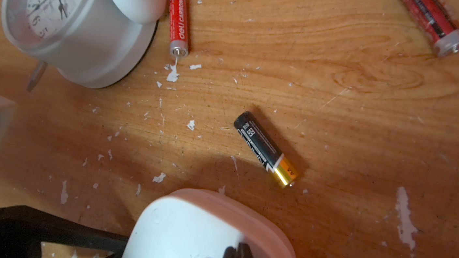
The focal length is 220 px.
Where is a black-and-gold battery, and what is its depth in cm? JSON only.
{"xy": [263, 146], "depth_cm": 12.9}
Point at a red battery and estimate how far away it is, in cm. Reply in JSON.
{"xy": [448, 37], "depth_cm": 10.9}
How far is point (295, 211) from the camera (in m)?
0.130
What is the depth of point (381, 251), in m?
0.114
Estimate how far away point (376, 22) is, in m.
0.132
